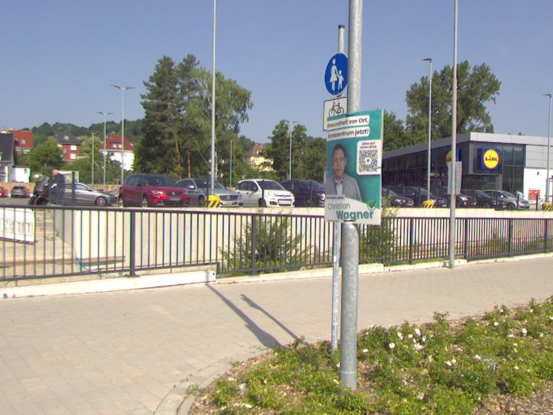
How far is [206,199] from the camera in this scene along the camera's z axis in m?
19.5

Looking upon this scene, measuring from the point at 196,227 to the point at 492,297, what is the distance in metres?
11.9

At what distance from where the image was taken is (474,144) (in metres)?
47.6

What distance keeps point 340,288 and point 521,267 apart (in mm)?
7123

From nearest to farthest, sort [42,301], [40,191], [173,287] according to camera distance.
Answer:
[42,301], [173,287], [40,191]

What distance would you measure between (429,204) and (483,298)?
19.1 metres

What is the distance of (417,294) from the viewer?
9.23 m

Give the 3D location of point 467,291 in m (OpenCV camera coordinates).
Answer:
(3.70, 1.56, 9.84)

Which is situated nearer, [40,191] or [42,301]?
[42,301]

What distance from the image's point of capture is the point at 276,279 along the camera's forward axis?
34.2ft

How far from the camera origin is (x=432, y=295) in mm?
9220

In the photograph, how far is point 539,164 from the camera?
1958 inches

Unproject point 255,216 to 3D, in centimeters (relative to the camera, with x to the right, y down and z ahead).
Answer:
(-40, 16, 1027)

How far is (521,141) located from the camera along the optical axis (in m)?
49.3

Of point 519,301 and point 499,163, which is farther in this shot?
point 499,163

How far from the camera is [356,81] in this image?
3974 mm

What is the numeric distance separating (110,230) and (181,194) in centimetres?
378

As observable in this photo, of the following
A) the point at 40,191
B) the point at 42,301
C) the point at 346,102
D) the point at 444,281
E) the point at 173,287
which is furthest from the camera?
the point at 40,191

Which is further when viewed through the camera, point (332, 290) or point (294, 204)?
point (294, 204)

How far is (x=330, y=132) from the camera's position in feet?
13.9

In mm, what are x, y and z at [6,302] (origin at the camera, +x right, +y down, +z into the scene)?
(-3680, 1254, 7219)

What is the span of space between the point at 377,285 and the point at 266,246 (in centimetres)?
234

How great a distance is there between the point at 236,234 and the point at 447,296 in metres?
11.7
